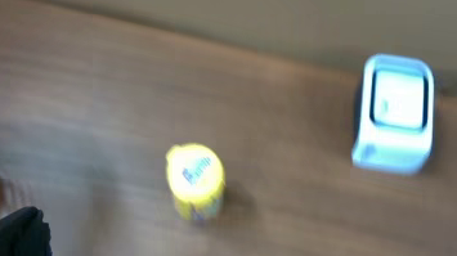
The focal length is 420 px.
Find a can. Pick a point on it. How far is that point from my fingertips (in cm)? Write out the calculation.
Where the fingertips would meet: at (254, 229), depth ≈ 9.5 cm
Can: at (196, 175), depth ≈ 41.4 cm
Ahead = object depth − fingertip depth = 41.4 − 9.5 = 31.9 cm
Right of the fingertips ≈ -6.1 cm
Down from the fingertips ≈ 5.9 cm
Total distance = √(ahead² + right² + down²) = √(31.9² + (-6.1)² + 5.9²) = 33.0 cm
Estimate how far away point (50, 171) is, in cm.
50.6
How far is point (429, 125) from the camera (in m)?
0.51
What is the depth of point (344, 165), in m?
0.54
